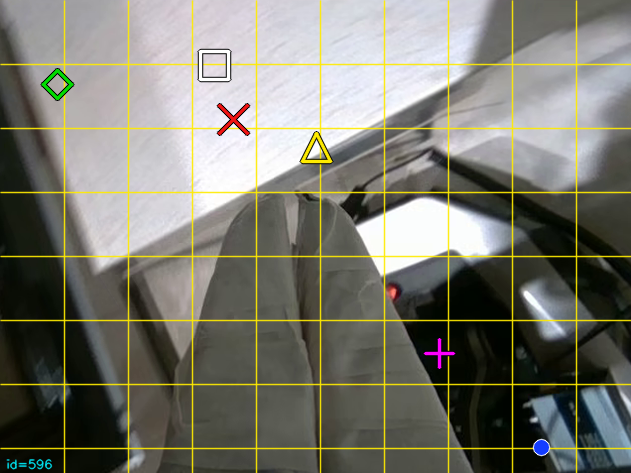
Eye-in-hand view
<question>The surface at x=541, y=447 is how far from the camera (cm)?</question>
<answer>92.4 cm</answer>
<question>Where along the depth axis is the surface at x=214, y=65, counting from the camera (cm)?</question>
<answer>37.1 cm</answer>
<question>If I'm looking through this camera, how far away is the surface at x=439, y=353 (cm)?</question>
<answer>101.2 cm</answer>
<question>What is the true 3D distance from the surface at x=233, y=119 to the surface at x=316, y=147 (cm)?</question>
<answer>5.6 cm</answer>
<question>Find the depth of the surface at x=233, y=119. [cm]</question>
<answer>37.5 cm</answer>
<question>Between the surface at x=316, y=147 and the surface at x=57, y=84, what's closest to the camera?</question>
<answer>The surface at x=316, y=147</answer>
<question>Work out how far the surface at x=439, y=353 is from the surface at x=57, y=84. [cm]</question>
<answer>74.2 cm</answer>
